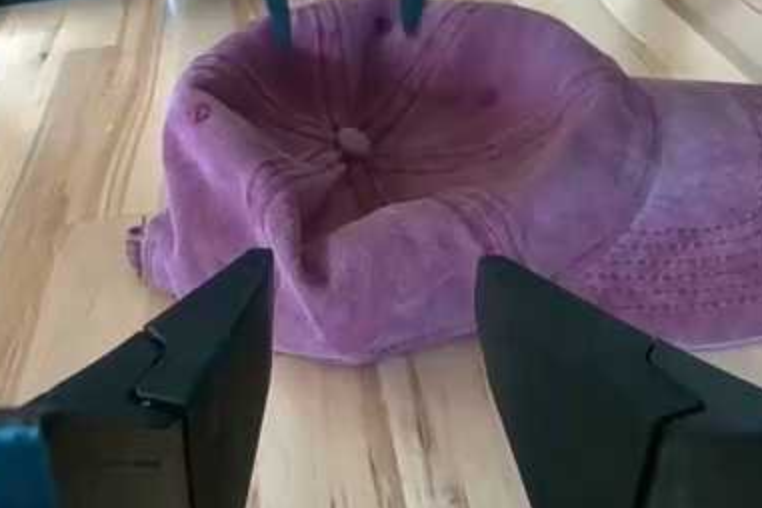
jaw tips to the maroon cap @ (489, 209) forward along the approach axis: 96 mm
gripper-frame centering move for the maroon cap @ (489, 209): 40 mm to the right, then 26 mm down
